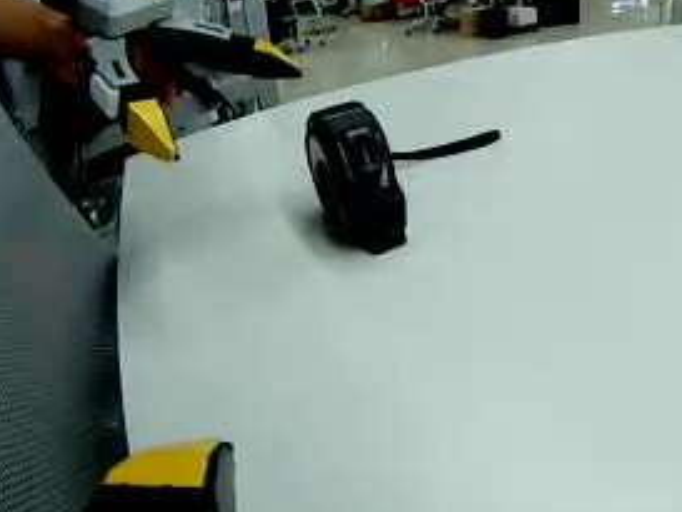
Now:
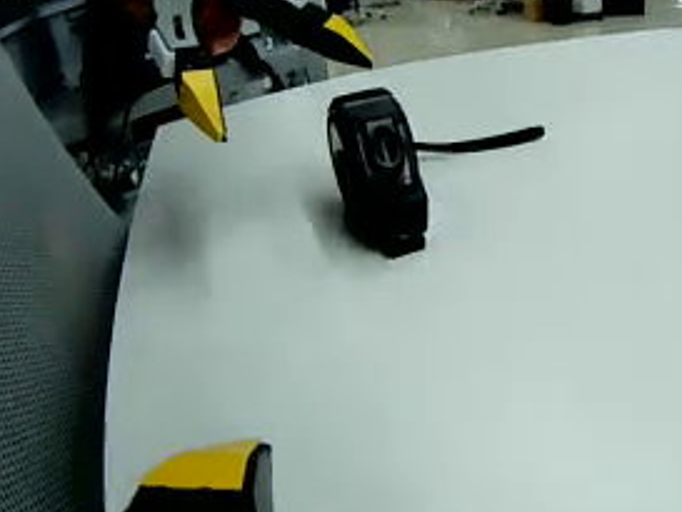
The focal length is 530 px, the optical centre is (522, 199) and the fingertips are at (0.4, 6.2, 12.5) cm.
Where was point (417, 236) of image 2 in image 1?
[401, 234]
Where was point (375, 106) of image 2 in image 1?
[352, 117]
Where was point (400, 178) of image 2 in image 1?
[379, 181]
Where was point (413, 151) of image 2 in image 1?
[389, 156]
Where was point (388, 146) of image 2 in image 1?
[368, 151]
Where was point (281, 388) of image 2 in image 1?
[272, 394]
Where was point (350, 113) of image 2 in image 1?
[331, 125]
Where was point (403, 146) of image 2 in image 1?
[381, 151]
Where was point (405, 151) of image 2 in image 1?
[383, 156]
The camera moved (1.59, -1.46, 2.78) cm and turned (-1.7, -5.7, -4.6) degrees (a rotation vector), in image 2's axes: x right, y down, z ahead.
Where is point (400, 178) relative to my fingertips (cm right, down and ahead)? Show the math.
Match in image 1: (379, 181)
Lens distortion: small
With the camera's turn undone = (379, 181) rotated by (1.7, 5.7, 4.6) degrees = (436, 157)
Parallax in x = 436 − 400 = 36 px
Pixels from centre = 436 − 522 = -86 px
Depth = (focal length × move right − pixels from centre × move ahead) ÷ parallax = (530 × 1.59 − (-86) × 2.78) ÷ 36 = (842.7 − (-239.08)) ÷ 36 = 1081.78 ÷ 36 = 30.0 cm
Right of the camera = (x − centre x) × depth ÷ focal length = (400 − 522) × 30.0 ÷ 530 = -6.9 cm
Down from the camera = (y − centre y) × depth ÷ focal length = (178 − 199) × 30.0 ÷ 530 = -1.2 cm
From the fingertips = (right, down, depth) − fingertips = (-6.9, -1.2, 30.0) − (0.4, 6.2, 12.5) = (-7.3, -7.4, 17.5) cm
Between the fingers? no
